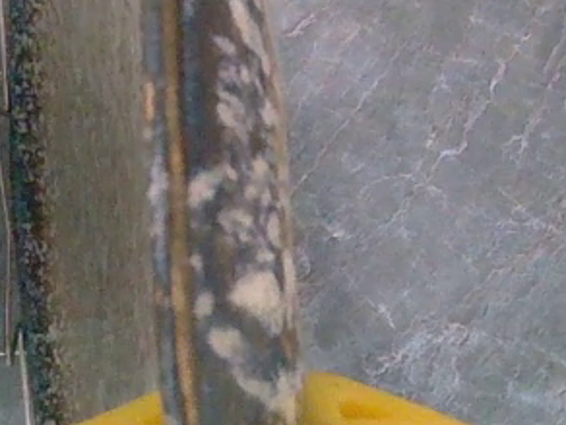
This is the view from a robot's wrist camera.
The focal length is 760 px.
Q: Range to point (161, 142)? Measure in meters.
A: That's 0.058 metres.
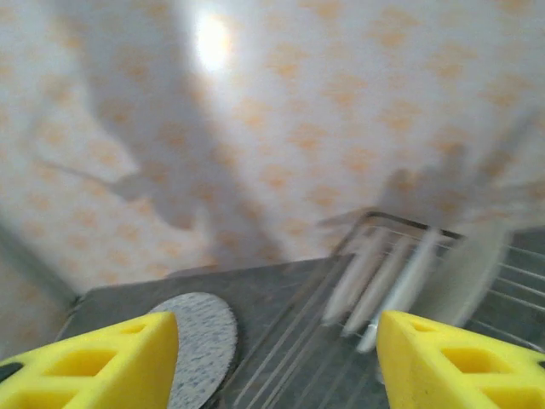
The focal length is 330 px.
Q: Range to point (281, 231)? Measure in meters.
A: That's 0.670 metres.
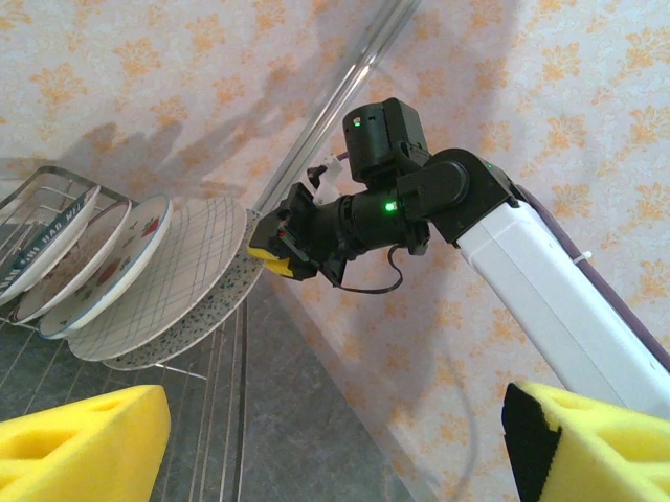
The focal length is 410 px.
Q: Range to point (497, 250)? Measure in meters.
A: That's 0.298 metres.
